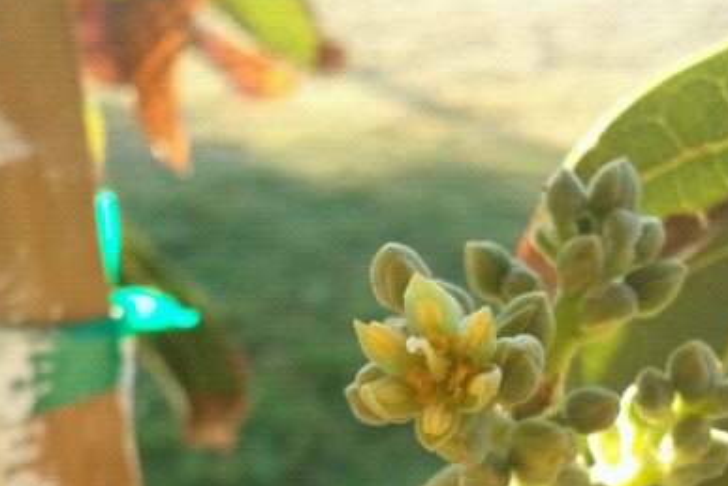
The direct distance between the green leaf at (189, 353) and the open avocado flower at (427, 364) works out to 17.4 centimeters.
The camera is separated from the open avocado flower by 16.7 centimeters.
